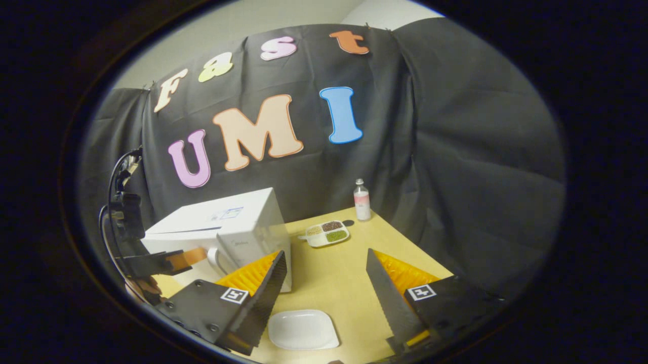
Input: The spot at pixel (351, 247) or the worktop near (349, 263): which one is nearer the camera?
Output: The worktop near (349, 263), I think.
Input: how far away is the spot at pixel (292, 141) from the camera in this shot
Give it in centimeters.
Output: That's 63.3 cm.
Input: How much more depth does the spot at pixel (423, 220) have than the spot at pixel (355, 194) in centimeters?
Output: Around 17.5 cm deeper.
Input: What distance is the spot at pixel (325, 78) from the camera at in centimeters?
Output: I'd estimate 56.0 cm.
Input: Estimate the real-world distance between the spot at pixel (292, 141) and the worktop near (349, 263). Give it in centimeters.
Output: Around 55.3 cm.
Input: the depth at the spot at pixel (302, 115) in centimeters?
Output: Looks like 60.3 cm.
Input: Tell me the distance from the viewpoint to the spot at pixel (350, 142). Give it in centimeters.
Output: 67.6 cm or so.
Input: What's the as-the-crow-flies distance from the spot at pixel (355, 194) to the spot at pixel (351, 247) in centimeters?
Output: Around 22.7 cm.
